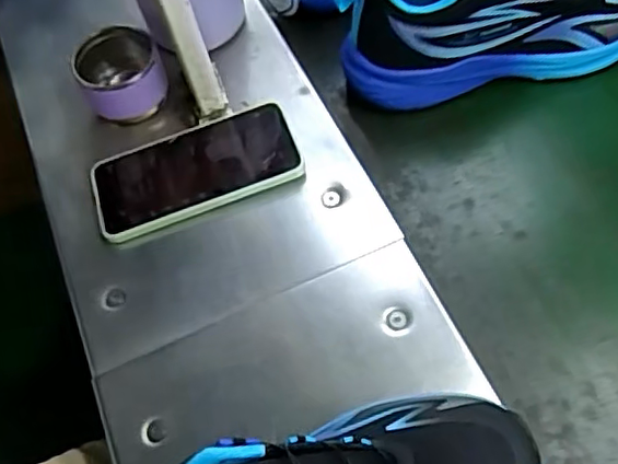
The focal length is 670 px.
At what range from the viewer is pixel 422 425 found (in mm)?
368

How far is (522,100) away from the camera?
568 mm

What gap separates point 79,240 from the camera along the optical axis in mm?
517

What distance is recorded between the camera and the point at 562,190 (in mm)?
517

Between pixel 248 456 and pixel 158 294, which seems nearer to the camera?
pixel 248 456

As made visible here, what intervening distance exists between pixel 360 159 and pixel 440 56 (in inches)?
4.01

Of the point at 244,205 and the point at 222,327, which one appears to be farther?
the point at 244,205

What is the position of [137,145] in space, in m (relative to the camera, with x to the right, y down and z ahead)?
(-0.141, -0.071, 0.550)

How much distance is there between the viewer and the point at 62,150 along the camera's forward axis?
0.564 meters

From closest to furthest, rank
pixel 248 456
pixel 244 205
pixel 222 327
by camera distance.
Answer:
pixel 248 456
pixel 222 327
pixel 244 205

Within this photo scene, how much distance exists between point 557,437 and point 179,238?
0.296 metres

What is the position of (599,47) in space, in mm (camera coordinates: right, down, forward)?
(236, -149, 549)

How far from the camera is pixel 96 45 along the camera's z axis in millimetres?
564

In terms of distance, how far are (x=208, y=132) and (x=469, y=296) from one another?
24.1 cm

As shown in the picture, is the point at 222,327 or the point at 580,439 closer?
the point at 580,439

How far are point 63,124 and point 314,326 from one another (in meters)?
0.298

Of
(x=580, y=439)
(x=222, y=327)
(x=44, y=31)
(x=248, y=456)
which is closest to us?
(x=248, y=456)

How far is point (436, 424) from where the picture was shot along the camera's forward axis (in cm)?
36.7

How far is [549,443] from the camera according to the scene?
1.383 ft

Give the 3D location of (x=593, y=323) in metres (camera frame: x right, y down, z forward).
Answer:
(0.193, 0.062, 0.459)

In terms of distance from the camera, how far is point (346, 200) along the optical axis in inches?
20.02

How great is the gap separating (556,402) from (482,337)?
0.201 ft

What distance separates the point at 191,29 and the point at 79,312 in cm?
22.0
